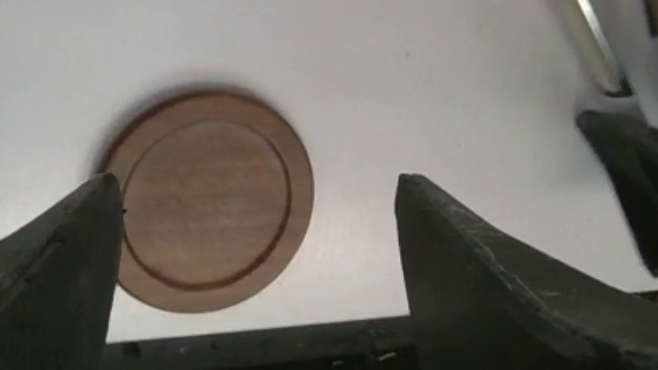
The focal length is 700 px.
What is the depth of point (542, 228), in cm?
34.7
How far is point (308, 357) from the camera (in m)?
0.31
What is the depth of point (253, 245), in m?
0.28
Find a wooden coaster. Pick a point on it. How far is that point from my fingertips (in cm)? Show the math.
Where the fingertips would meet: pixel (258, 189), depth ≈ 14.9 cm
Wooden coaster: pixel (208, 161), depth ≈ 27.1 cm
Ahead = object depth - fingertip depth = 27.1 - 14.9 = 12.2 cm
Right of the fingertips ≈ -2.1 cm
Down from the fingertips ≈ 0.4 cm
Distance = √(ahead² + right² + down²) = √(12.2² + (-2.1)² + 0.4²) = 12.4 cm
